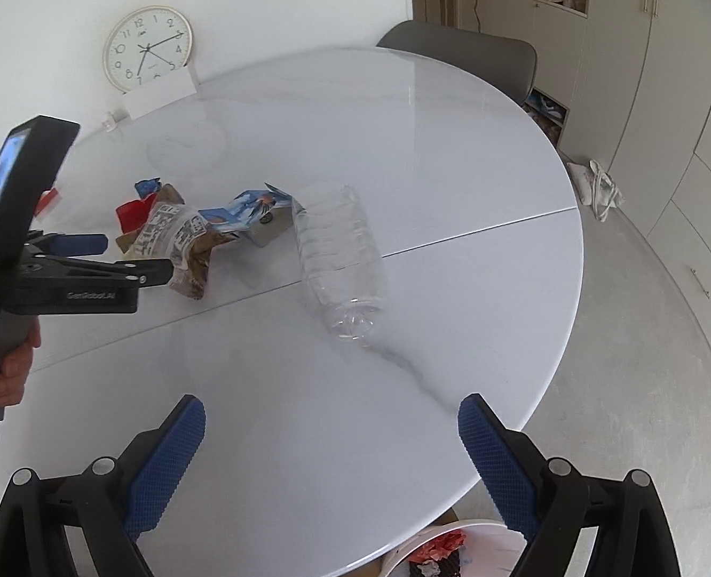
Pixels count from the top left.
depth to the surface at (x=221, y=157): 42.8 centimetres
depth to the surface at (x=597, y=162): 139.5 centimetres
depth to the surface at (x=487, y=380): 22.4 centimetres
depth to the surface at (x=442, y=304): 26.3 centimetres
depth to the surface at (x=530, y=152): 39.4 centimetres
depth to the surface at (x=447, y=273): 28.1 centimetres
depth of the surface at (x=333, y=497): 18.4 centimetres
